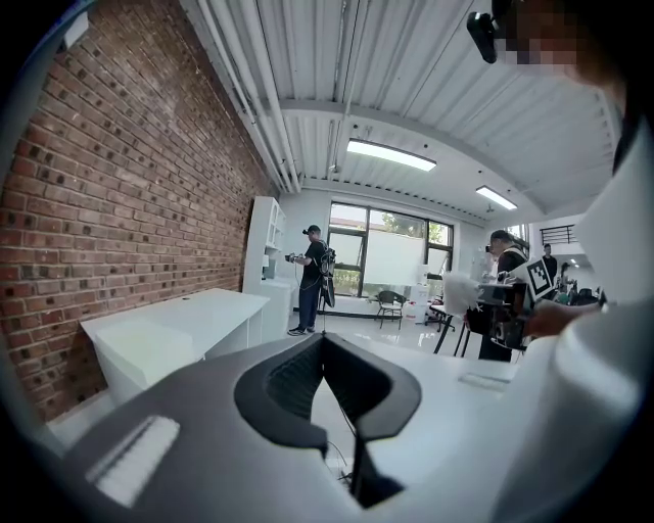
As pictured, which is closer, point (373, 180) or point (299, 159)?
point (299, 159)

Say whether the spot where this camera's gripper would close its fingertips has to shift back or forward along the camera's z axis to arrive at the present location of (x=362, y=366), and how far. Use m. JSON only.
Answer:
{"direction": "back", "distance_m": 0.040}

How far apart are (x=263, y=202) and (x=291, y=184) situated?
116.7cm

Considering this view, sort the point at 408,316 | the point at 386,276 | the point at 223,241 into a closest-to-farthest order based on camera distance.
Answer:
the point at 223,241 → the point at 408,316 → the point at 386,276

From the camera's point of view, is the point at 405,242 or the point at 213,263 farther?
the point at 405,242

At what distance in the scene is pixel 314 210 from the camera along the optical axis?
3285mm

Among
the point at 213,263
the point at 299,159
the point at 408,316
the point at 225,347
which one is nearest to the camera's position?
the point at 225,347

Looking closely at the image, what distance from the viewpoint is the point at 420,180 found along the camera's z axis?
8.616ft

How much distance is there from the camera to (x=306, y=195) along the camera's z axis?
327.7 centimetres

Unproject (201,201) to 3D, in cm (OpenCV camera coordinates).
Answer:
(-100.1, -47.8, 102.5)

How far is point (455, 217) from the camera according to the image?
11.342 feet

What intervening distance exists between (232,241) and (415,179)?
3408 mm

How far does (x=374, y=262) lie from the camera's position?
11.866ft

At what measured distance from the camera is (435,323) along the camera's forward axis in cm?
303.2

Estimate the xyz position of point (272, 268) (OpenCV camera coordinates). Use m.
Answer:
(-0.842, 0.139, 2.445)

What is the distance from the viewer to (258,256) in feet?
6.271

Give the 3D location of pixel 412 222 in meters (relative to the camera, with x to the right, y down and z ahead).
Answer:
(2.360, -1.002, 3.701)

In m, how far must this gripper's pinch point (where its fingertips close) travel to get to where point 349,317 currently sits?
3.361

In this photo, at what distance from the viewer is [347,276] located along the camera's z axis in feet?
11.835

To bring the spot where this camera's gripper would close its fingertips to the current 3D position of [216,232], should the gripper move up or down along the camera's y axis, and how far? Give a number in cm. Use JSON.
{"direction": "up", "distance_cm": 31.9}

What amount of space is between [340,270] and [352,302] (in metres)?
0.806

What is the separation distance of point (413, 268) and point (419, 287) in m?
0.690

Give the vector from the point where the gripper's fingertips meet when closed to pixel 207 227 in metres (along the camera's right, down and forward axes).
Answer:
(-1.039, -0.343, 1.058)

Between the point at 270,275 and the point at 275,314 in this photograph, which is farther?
the point at 270,275

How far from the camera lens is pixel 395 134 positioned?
1631 millimetres

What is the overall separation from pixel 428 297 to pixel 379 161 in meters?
3.548

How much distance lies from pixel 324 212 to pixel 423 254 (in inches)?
111.80
